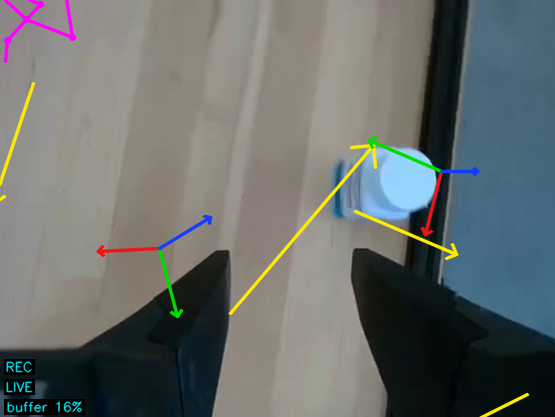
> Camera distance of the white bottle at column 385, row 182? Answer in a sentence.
In camera coordinates, the white bottle at column 385, row 182 has a depth of 23.4 centimetres.
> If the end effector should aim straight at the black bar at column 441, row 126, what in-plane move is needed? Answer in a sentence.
To line the gripper up with the black bar at column 441, row 126, it should move 14.5 centimetres right and 0.5 centimetres up.
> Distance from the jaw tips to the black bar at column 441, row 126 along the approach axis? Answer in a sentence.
To be level with the black bar at column 441, row 126, the gripper must still advance 22.7 centimetres.
